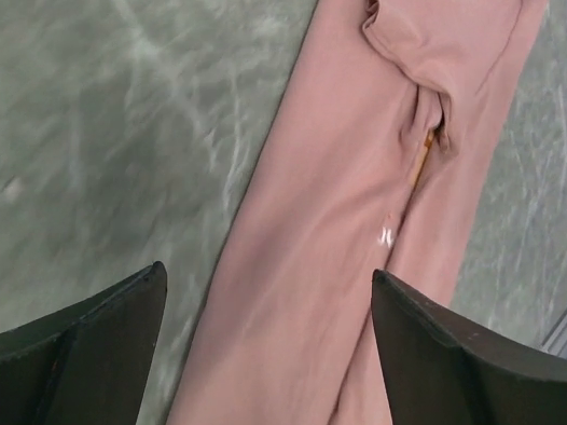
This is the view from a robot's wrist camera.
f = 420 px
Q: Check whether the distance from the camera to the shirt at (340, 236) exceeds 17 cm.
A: yes
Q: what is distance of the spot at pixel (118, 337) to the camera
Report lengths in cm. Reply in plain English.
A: Depth: 10.6 cm.
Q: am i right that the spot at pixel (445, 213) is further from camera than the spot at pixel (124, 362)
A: yes
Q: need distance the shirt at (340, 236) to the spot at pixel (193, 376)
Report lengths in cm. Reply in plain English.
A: roughly 12.9 cm
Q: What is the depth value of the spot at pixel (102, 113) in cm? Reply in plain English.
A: About 19.0 cm.
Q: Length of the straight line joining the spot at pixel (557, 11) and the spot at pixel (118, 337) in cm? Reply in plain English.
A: My estimate is 57.8 cm.
